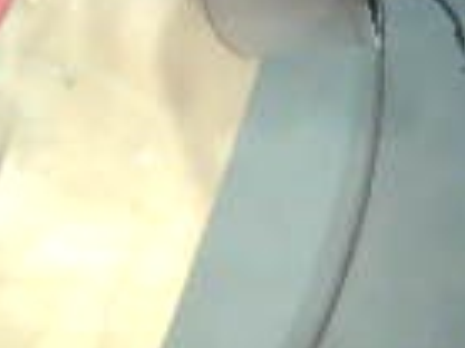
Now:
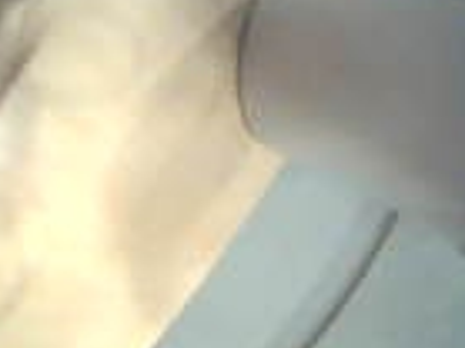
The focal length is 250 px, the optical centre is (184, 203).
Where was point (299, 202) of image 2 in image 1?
[299, 142]
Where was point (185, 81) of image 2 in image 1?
[181, 13]
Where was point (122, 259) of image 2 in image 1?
[171, 110]
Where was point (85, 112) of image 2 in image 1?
[143, 22]
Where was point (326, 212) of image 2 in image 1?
[323, 141]
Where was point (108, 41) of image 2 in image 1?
out of view
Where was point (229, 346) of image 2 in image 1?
[281, 284]
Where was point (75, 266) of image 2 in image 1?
[146, 105]
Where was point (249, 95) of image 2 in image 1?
[215, 17]
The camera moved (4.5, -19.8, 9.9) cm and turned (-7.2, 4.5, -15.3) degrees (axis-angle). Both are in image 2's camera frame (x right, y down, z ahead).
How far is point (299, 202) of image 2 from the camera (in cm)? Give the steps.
In image 1: (299, 142)
Lens distortion: too large to triangulate
Depth ≈ 68.5 cm
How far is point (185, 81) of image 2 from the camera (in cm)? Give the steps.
In image 1: (181, 13)
Lens distortion: too large to triangulate
Depth ≈ 14.8 cm
